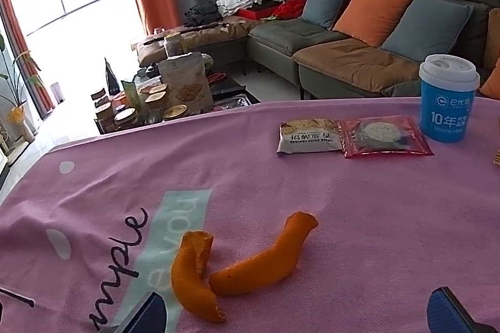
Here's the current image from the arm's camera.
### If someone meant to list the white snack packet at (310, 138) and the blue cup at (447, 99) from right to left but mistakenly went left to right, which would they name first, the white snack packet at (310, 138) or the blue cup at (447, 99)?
the white snack packet

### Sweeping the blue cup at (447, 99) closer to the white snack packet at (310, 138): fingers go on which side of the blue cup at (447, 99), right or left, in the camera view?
right

